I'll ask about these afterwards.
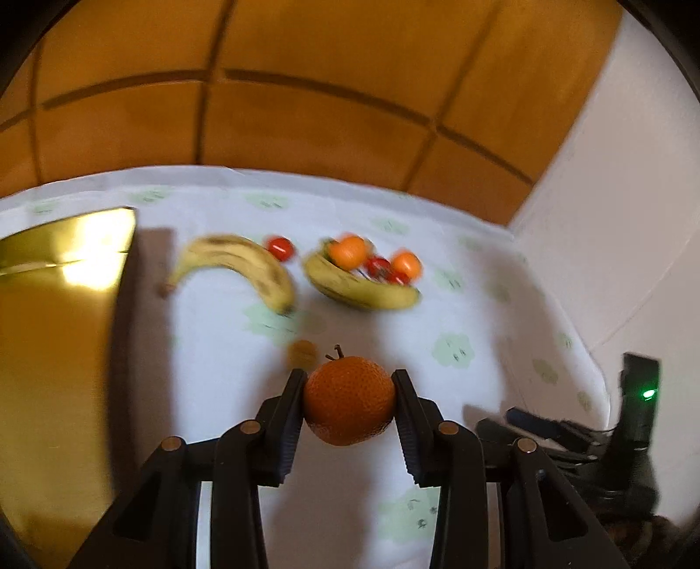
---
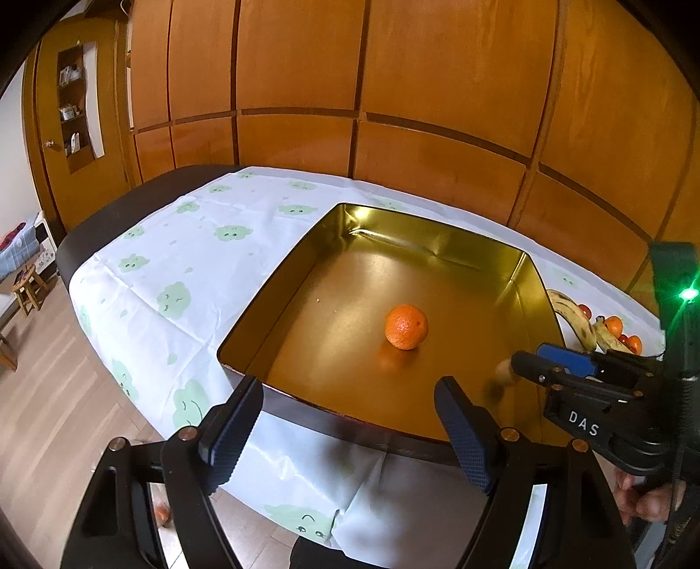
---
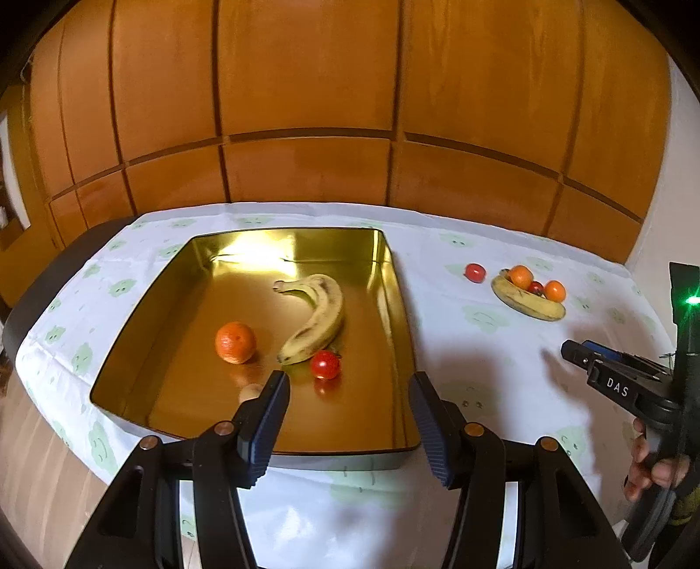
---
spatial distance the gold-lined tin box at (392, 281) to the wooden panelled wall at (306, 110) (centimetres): 40.2
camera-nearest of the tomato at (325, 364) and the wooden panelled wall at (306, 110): tomato
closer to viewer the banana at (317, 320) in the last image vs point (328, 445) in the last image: point (328, 445) in the last image
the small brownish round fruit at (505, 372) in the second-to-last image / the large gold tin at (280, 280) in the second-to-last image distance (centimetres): 23.9
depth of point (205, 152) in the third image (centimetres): 48.8
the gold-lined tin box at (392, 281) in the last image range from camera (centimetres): 27.6
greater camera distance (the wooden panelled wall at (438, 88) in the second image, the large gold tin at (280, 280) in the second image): wooden panelled wall
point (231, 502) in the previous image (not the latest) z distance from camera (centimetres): 63.2
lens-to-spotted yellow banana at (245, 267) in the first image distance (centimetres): 22.3
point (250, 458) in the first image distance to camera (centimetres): 6.4
